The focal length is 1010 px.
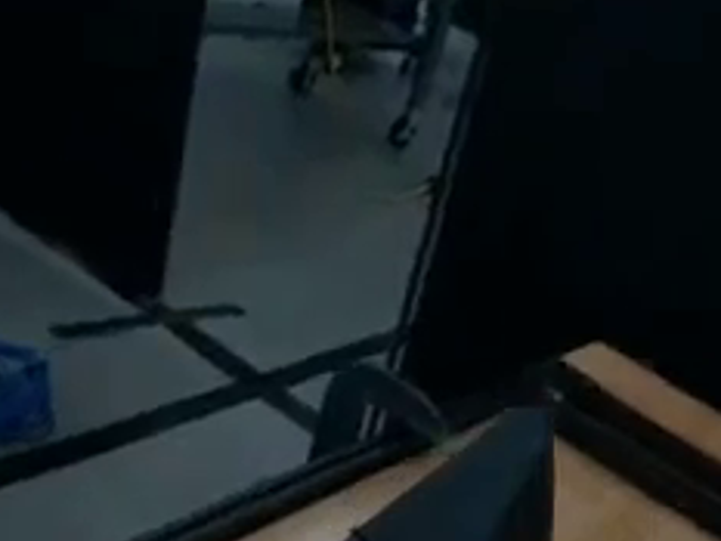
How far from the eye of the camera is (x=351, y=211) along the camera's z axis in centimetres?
323.0

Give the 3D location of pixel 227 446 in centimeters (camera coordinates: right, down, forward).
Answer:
(-24.8, 34.7, 208.4)

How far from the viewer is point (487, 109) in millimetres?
1511

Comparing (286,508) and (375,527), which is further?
(286,508)

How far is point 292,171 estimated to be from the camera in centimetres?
340.4

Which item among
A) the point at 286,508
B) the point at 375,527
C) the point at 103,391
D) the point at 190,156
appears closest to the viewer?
the point at 375,527

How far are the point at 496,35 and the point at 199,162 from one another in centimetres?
194.4

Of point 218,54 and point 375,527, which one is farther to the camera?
point 218,54

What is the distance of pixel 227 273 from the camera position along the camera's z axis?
270.6 cm

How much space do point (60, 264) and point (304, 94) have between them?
1746mm

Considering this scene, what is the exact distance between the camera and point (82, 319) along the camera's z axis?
95.46 inches

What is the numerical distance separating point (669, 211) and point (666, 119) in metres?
0.126

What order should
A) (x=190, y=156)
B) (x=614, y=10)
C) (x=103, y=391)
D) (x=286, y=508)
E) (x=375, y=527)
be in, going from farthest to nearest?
(x=190, y=156) → (x=103, y=391) → (x=614, y=10) → (x=286, y=508) → (x=375, y=527)

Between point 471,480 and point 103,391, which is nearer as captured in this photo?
point 471,480

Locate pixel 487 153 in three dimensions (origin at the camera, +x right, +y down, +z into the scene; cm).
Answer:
(19.4, -17.9, 153.0)

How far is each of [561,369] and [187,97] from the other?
1.566 metres

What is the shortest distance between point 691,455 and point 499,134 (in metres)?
0.780

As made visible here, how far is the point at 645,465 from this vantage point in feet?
2.581

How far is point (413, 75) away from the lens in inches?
164.61

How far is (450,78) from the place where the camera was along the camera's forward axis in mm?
4251

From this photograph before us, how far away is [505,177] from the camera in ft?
4.963

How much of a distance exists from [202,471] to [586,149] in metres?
1.026

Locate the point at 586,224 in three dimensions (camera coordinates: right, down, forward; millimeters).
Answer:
(322, -67, 1415)
